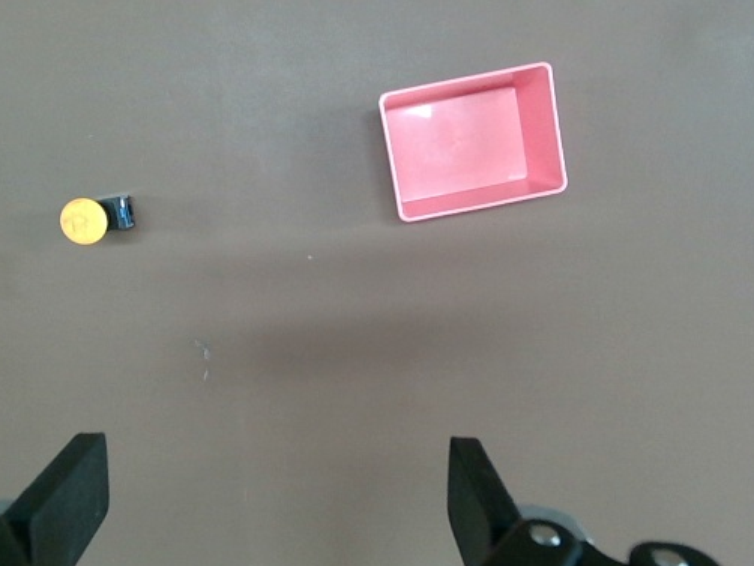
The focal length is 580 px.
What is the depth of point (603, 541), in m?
0.609
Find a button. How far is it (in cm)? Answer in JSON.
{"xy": [90, 218], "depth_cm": 48.1}
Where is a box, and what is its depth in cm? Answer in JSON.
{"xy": [475, 141], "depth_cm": 54.5}
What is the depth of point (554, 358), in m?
0.580
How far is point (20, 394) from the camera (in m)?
0.584
